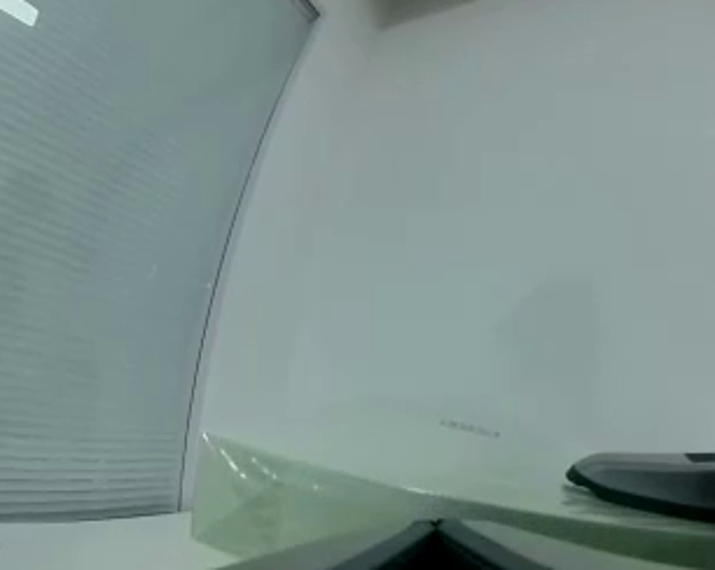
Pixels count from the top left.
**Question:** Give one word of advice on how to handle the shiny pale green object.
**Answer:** Gently

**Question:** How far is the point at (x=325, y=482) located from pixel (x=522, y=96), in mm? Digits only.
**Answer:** 1159

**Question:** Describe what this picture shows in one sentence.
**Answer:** A wide-angle view from a gripper shows a pale wall, a striped window-like panel on the left, a pale green glossy object in front and a dark rounded object on the right.

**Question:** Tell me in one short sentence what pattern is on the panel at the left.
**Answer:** It has thin horizontal stripes, like blinds.

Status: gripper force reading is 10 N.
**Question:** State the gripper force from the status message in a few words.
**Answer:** 10 N

